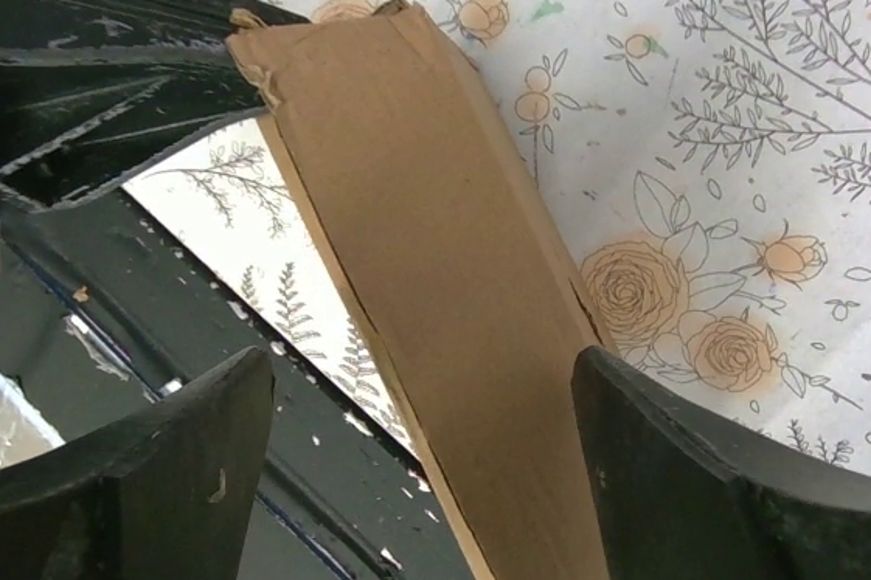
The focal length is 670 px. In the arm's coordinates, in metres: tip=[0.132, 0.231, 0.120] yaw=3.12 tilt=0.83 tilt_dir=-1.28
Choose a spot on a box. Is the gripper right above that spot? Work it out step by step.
Box: at (440, 245)
Spot straight below the gripper: (421, 359)
Offset right in the image ~ 0.002 m
Offset up in the image ~ 0.025 m
Image right, in the arm's axes = (cos(yaw), sin(yaw)) = (cos(3.12), sin(3.12)) = (-1.000, 0.022)
Image up, in the arm's axes = (-sin(yaw), cos(yaw)) = (-0.022, -1.000)
Move = offset right * image right + offset up * image up = 0.002 * (-1.000, 0.022) + 0.025 * (-0.022, -1.000) = (-0.003, -0.025) m
Target = tip + move = (0.132, 0.231) + (-0.003, -0.025) = (0.129, 0.206) m
Distance to move = sqrt((-0.003)**2 + (-0.025)**2) = 0.025 m
Lined up (within 0.02 m)? 0.025 >= 0.02, so no
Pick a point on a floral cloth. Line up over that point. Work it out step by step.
Floral cloth: at (778, 64)
Spot straight below the gripper: (421, 359)
Offset right in the image ~ 0.087 m
Offset up in the image ~ 0.082 m
Image right, in the arm's axes = (cos(yaw), sin(yaw)) = (cos(3.12), sin(3.12)) = (-1.000, 0.022)
Image up, in the arm's axes = (-sin(yaw), cos(yaw)) = (-0.022, -1.000)
Move = offset right * image right + offset up * image up = 0.087 * (-1.000, 0.022) + 0.082 * (-0.022, -1.000) = (-0.089, -0.080) m
Target = tip + move = (0.132, 0.231) + (-0.089, -0.080) = (0.043, 0.151) m
Distance to move = sqrt((-0.089)**2 + (-0.080)**2) = 0.120 m
Already lined up (within 0.02 m)? 0.120 >= 0.02, so no
